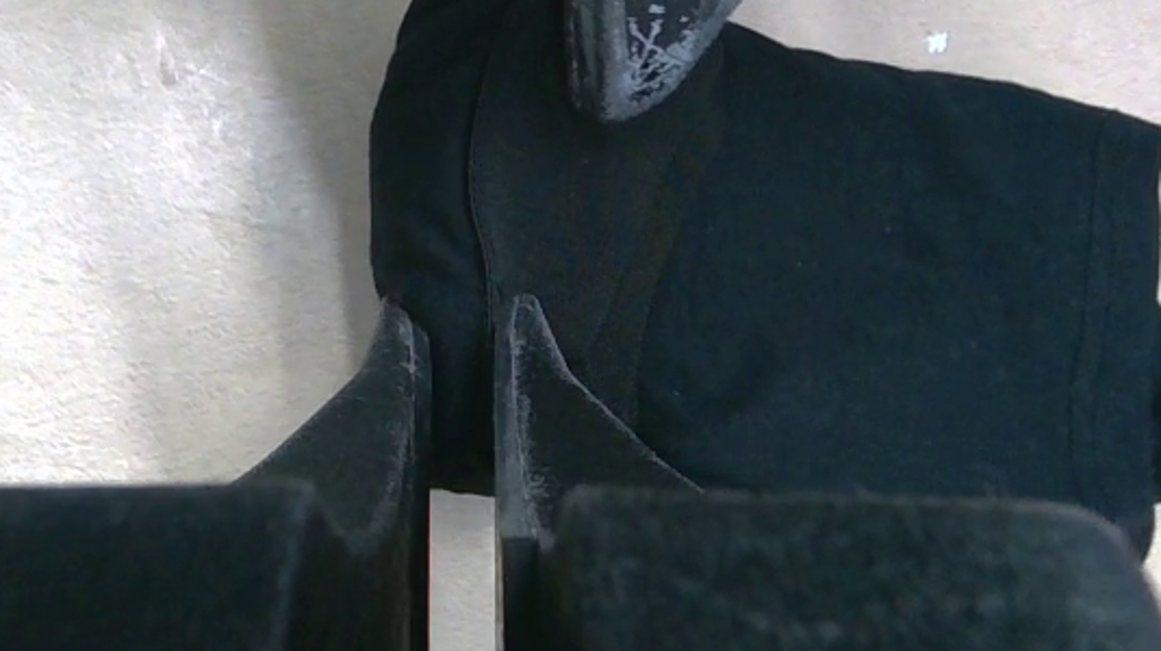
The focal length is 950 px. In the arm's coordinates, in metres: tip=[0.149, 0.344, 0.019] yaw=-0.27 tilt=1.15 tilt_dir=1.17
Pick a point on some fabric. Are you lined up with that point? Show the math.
Fabric: pixel (832, 257)
Going straight down, the gripper lands at: (438, 328)
Gap right in the image ~ 0.077 m
Gap up in the image ~ 0.016 m
Image right, in the arm's axes = (cos(yaw), sin(yaw)) = (cos(-0.27), sin(-0.27)) = (0.964, -0.267)
Image up, in the arm's axes = (-sin(yaw), cos(yaw)) = (0.267, 0.964)
Move = gap right * image right + gap up * image up = 0.077 * (0.964, -0.267) + 0.016 * (0.267, 0.964) = (0.079, -0.005) m
New position = tip + move = (0.149, 0.344) + (0.079, -0.005) = (0.228, 0.339) m
Length of the move = sqrt(0.079**2 + (-0.005)**2) = 0.079 m
Lined up (within 0.02 m)? 0.079 >= 0.02, so no
